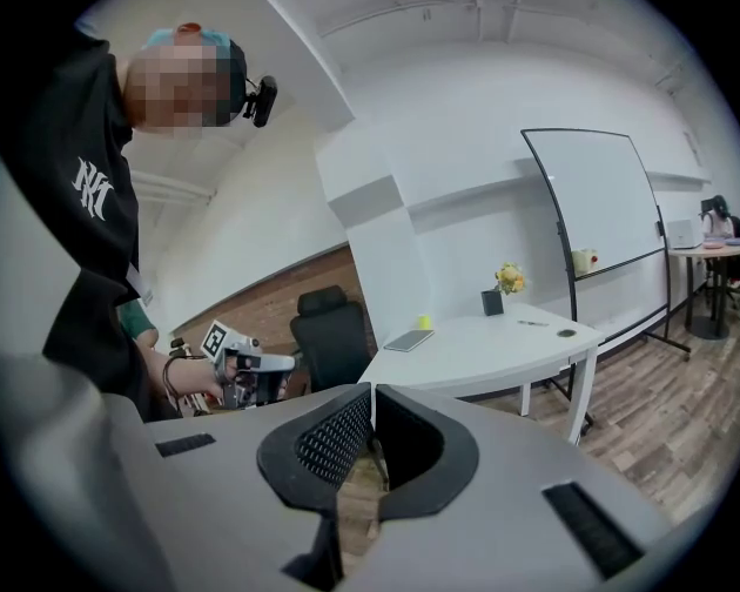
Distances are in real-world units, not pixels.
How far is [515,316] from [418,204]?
826mm

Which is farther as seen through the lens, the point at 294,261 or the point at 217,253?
the point at 217,253

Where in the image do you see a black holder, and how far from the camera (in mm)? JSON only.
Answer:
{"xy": [493, 303], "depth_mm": 786}

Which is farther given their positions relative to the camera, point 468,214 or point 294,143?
point 294,143

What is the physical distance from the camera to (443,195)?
926 mm

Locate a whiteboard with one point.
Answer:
(589,206)

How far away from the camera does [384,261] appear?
105.4 centimetres

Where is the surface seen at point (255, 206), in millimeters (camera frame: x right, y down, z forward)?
(-1083, -850, 1404)

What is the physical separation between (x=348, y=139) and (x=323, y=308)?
3.677 ft

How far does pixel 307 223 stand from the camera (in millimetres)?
1262

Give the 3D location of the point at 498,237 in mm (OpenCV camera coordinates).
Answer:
(843, -385, 976)

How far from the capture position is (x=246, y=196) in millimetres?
1434

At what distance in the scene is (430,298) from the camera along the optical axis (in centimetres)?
99.8

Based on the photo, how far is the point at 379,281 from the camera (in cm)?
107.8

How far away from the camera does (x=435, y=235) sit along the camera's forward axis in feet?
3.630

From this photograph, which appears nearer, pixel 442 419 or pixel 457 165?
pixel 442 419

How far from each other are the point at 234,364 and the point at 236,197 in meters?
2.058

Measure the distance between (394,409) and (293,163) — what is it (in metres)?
1.792

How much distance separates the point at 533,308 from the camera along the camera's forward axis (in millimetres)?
680
